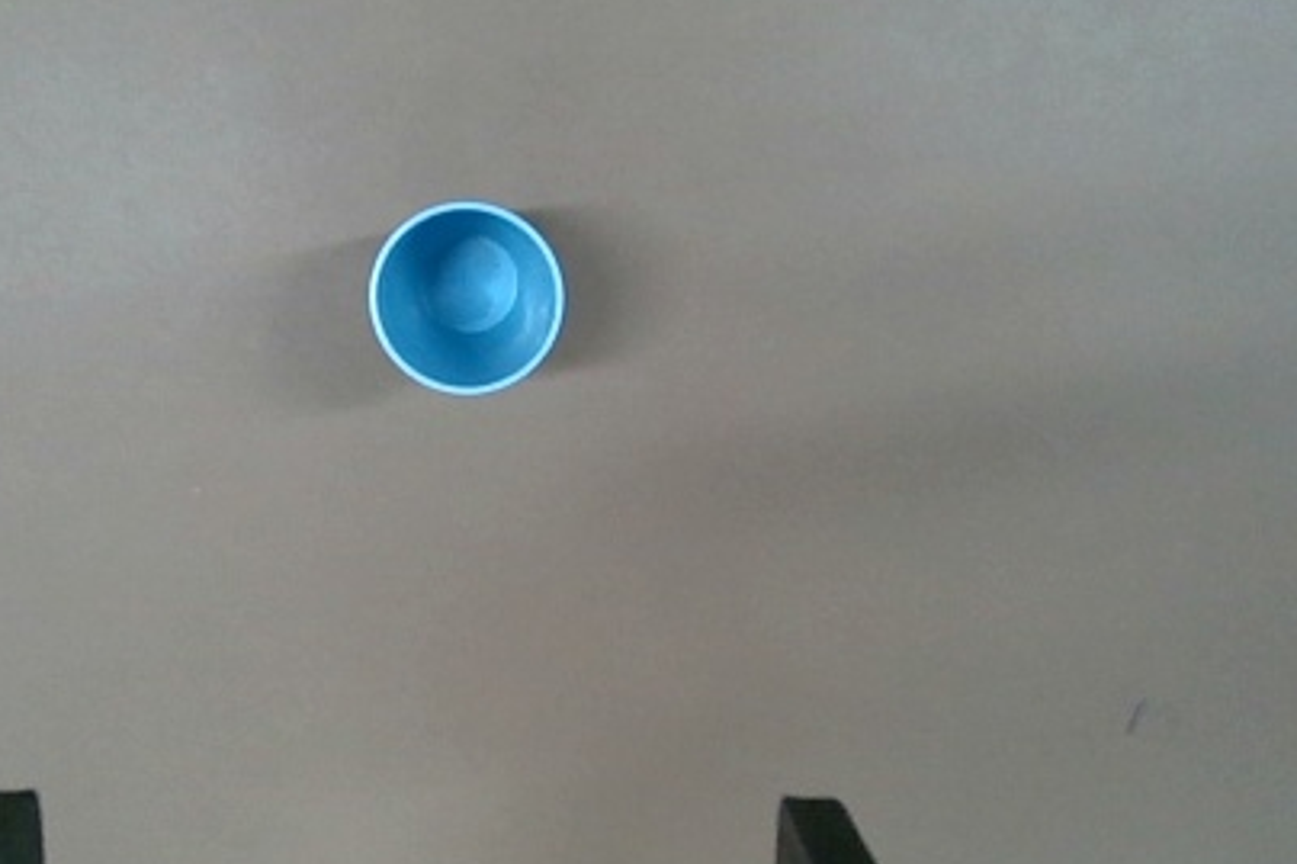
Give your best guess for how wide the blue cup is. No need to be exact.
Answer:
0.09 m
